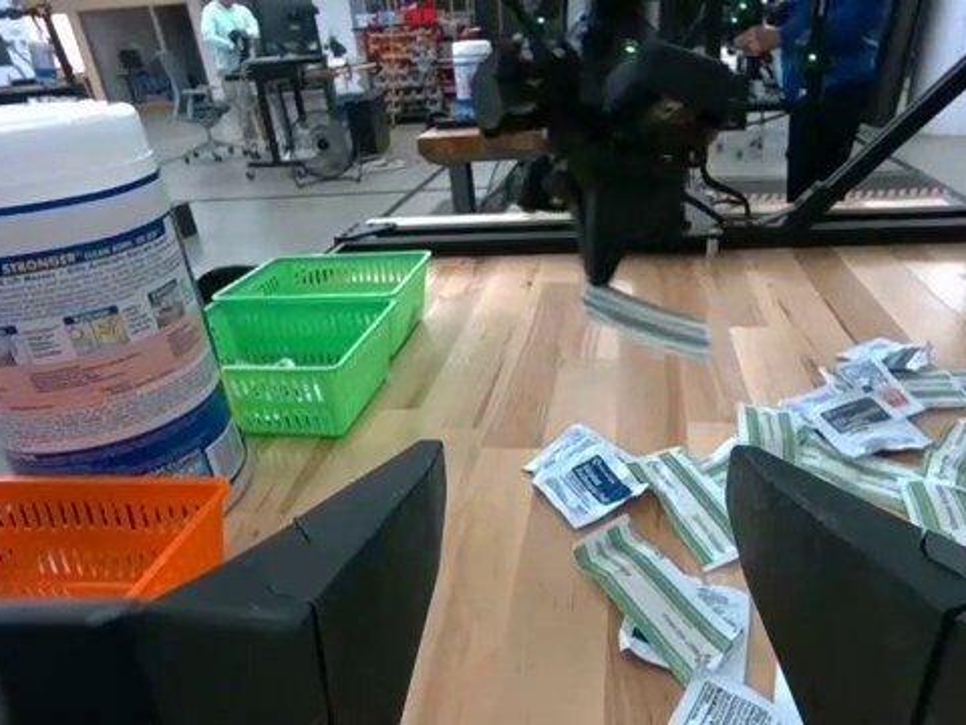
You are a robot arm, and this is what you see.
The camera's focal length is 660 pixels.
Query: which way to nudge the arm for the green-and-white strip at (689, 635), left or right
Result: right
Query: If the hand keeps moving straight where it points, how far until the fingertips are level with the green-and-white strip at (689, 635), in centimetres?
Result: 12.3
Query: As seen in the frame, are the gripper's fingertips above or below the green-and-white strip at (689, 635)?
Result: above
